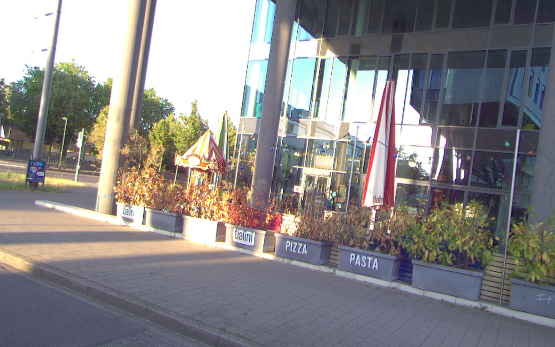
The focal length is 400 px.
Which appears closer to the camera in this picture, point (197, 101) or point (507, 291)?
point (507, 291)

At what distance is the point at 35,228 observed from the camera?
327 inches

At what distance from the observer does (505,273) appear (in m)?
5.75

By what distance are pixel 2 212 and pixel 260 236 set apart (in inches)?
259

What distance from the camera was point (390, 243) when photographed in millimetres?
6757

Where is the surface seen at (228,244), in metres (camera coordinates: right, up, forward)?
(-0.99, -1.41, 8.18)

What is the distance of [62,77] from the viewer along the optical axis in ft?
200

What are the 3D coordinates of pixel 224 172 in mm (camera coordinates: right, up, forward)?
(-1546, 10, 11973)

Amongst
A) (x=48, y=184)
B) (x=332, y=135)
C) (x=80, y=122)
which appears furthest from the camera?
(x=80, y=122)

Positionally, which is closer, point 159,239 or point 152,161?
point 159,239

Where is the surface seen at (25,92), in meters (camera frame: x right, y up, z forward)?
(-38.75, 11.97, 64.60)

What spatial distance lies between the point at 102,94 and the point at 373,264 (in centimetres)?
7419

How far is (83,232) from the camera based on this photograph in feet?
27.7

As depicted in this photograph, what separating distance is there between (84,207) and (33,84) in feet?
198

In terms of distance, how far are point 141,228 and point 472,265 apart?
7.27 metres

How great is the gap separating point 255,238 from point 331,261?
1.54 m

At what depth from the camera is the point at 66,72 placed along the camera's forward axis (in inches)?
2723

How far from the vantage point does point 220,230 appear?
332 inches

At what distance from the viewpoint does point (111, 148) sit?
11.7 meters

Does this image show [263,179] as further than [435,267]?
Yes

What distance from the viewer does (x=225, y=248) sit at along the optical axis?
825cm

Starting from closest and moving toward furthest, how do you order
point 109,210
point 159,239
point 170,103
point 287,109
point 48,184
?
1. point 159,239
2. point 109,210
3. point 287,109
4. point 48,184
5. point 170,103

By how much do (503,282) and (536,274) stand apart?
2.05 ft
